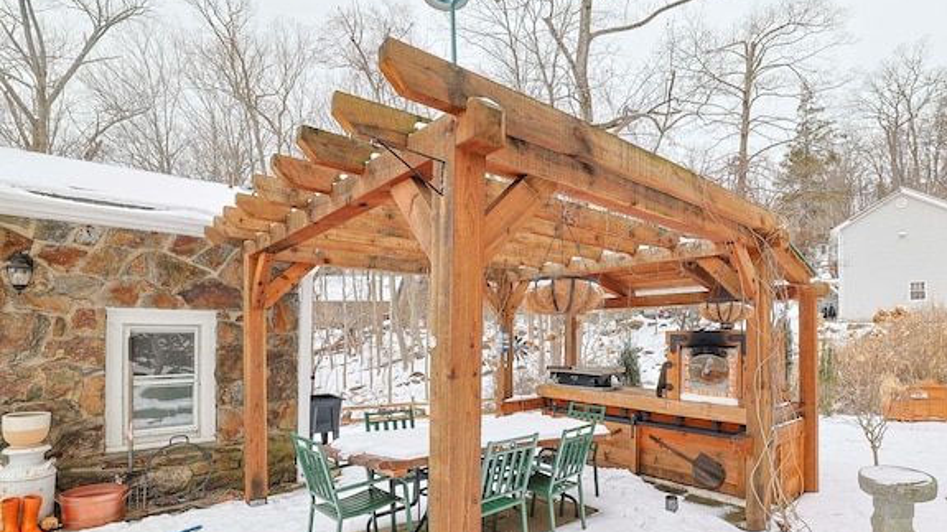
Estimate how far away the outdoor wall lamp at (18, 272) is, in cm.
374.4
